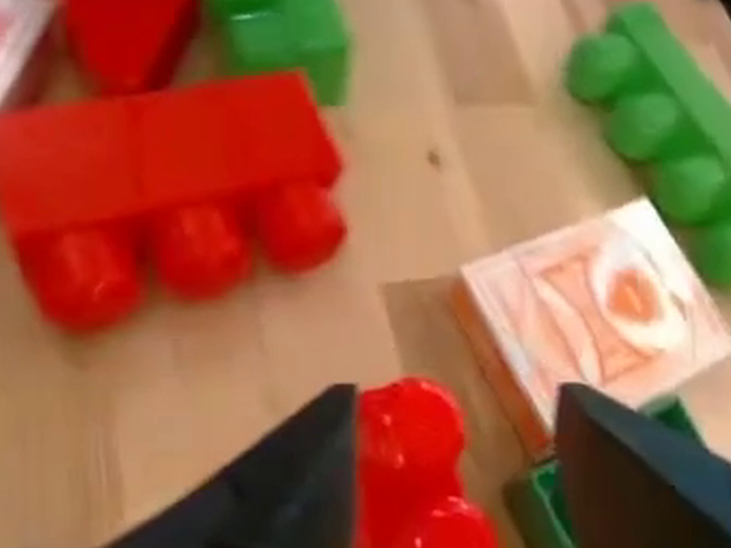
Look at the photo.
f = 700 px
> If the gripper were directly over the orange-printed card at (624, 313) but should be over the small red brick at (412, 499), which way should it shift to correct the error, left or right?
left
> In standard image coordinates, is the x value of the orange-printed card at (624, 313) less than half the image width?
no
